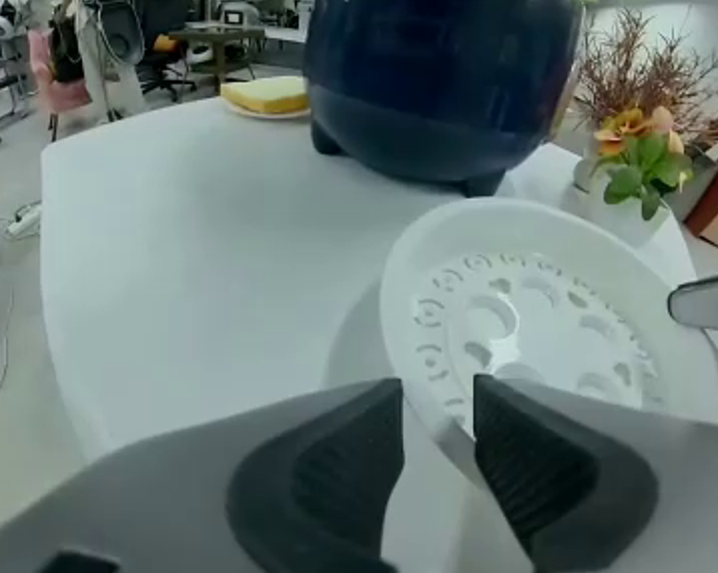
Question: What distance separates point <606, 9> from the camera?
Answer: 273.2 cm

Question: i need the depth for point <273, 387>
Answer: 15.5 cm

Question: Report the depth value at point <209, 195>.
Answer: 25.5 cm

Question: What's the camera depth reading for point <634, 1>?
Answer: 211.2 cm

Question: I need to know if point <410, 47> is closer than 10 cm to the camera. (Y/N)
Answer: N

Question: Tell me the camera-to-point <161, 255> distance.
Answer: 20.6 cm

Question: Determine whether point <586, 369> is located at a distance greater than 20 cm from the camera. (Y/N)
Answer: N

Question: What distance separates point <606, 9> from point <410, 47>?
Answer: 668.5 cm

